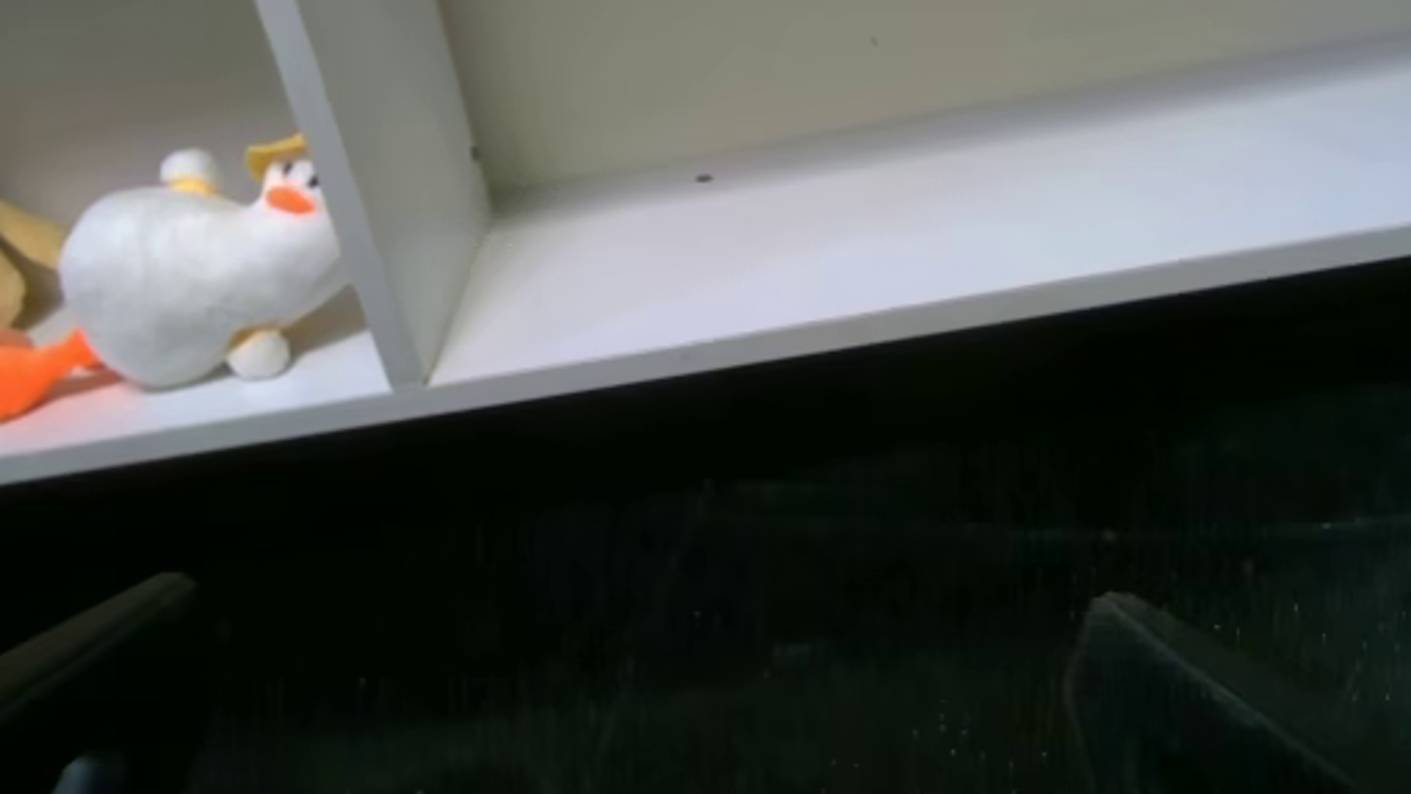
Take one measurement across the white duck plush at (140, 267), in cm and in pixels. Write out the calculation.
Physical size: about 7.2 cm
Edge pixels: (128, 191), (160, 385)
Size in pixels = sqrt((160 - 128)^2 + (385 - 191)^2) = 197 px
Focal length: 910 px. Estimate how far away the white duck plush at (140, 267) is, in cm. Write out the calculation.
Depth = focal length * physical size / size in pixels = 910 * 7.2 / 197 = 33.3 cm
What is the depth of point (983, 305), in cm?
31.5
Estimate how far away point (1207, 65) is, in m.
0.449
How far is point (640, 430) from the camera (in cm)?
42.1
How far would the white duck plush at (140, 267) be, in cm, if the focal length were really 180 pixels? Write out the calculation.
Depth = focal length * physical size / size in pixels = 180 * 7.2 / 197 = 6.6 cm
